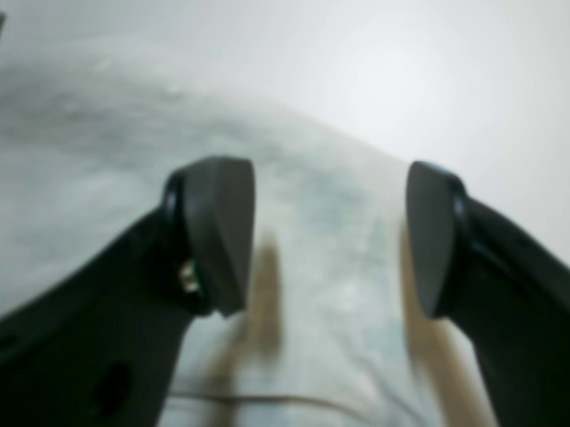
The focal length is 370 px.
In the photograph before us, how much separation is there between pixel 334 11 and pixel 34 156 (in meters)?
0.143

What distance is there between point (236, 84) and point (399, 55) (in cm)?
7.0

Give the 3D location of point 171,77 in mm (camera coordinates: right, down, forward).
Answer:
(-48, -59, 169)

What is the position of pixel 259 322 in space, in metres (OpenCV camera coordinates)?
(-0.010, 0.043, 0.151)

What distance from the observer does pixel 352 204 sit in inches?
5.81

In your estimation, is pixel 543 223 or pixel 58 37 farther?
pixel 58 37

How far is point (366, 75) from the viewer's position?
15.2 centimetres

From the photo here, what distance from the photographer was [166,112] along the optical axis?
168 mm

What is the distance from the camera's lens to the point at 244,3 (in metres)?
0.166

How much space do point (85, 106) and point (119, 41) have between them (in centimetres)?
3.3

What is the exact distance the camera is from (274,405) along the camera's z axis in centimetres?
14.6

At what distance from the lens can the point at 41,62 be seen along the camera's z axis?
178 mm

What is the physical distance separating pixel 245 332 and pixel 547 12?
176 millimetres

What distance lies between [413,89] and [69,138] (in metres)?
0.148

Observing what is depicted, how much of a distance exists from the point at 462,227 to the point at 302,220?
82 millimetres

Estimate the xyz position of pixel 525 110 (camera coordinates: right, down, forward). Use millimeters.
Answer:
(94, -41, 136)

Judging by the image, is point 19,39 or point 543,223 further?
point 19,39

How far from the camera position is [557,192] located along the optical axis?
131 mm

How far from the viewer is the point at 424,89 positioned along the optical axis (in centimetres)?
14.6

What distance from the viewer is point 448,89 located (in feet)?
0.472
